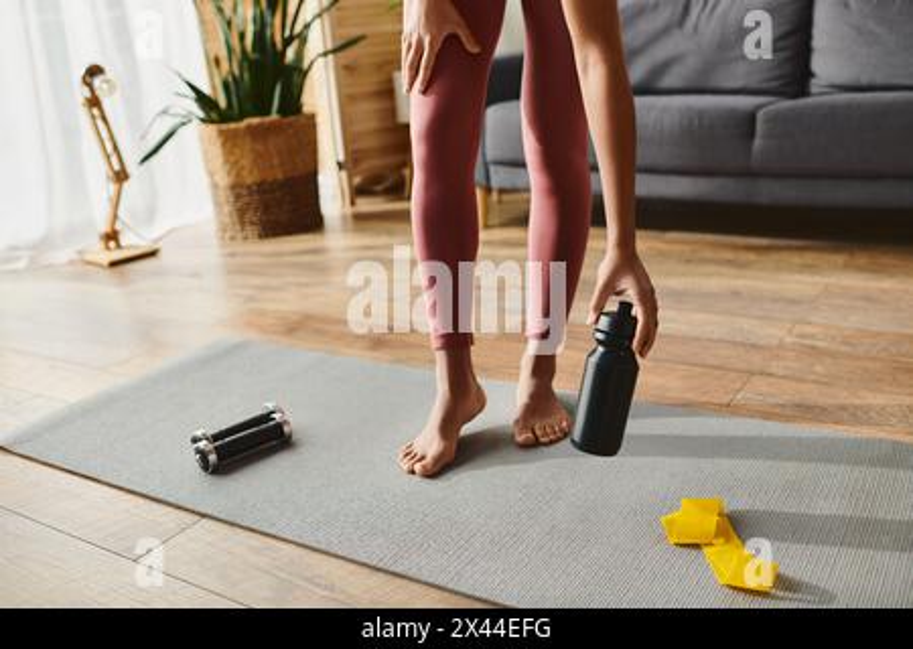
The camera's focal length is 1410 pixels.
Q1. From the camera's viewpoint, is the wicker basket planter located at [262, 177] closer in than the black water bottle located at [607, 384]? Write 1 for yes and 0 for no.
A1. 0

Q2. From the camera's viewpoint, is the wooden floor lamp located at [114, 175] closer in than the surface at [191, 412]? Write 1 for yes and 0 for no.
A2. 0

Q3. From the camera's viewpoint, is the surface at [554, 226] closer in than the sofa cushion located at [658, 132]? Write 1 for yes and 0 for no.
A3. 1

